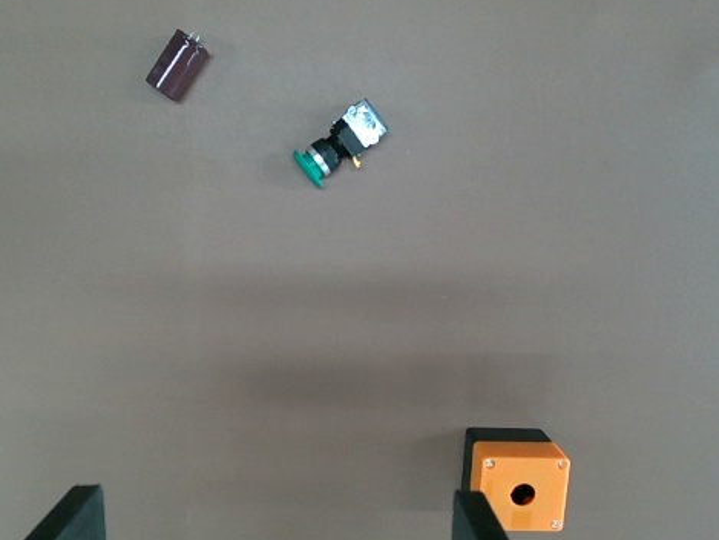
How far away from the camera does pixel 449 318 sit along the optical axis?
55.8 centimetres

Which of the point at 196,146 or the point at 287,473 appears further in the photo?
the point at 287,473

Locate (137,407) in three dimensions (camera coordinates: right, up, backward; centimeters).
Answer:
(-21.4, -13.2, -55.3)

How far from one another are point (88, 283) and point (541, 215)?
1.377ft

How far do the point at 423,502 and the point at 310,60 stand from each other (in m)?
0.431

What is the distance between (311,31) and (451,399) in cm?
35.7

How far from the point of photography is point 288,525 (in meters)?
0.581

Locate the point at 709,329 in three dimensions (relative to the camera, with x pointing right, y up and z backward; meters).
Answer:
(0.329, -0.056, -0.575)

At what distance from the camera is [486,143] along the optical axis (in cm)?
53.5

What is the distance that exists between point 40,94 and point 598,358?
0.562 meters

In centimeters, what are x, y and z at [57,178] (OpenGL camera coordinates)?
(-27.1, 8.2, -51.6)

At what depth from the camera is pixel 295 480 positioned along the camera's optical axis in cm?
57.4

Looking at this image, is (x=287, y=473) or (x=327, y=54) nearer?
(x=327, y=54)

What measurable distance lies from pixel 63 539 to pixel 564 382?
20.67 inches

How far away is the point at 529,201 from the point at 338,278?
186mm

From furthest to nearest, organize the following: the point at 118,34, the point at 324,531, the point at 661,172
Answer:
the point at 324,531
the point at 661,172
the point at 118,34

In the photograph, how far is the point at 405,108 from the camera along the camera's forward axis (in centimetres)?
52.5

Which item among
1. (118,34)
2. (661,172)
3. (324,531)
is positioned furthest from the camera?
(324,531)

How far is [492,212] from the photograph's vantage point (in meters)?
0.545

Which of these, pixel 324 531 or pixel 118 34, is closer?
pixel 118 34

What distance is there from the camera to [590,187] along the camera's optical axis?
54.7cm

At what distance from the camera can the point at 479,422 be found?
57.6 cm

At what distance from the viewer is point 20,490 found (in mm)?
559
